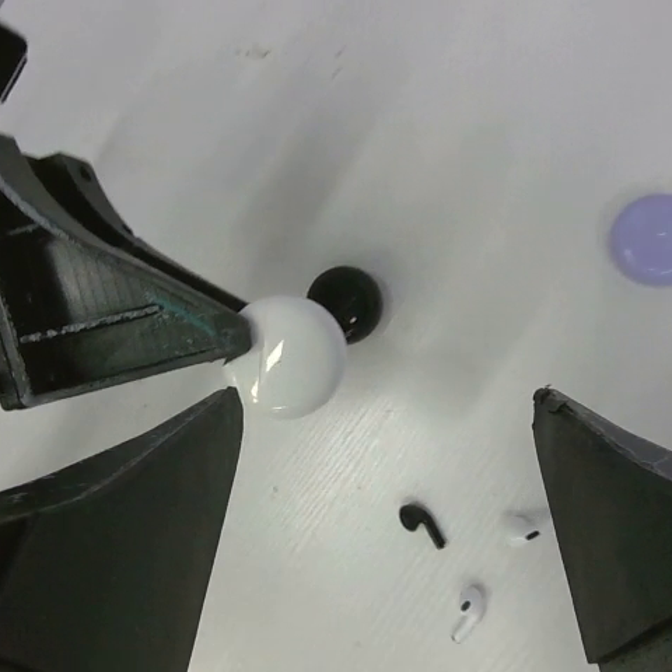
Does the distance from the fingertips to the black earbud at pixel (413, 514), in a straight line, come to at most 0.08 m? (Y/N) N
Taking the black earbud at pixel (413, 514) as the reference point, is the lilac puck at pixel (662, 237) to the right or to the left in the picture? Right
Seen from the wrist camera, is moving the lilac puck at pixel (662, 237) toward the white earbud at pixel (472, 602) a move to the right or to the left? Left
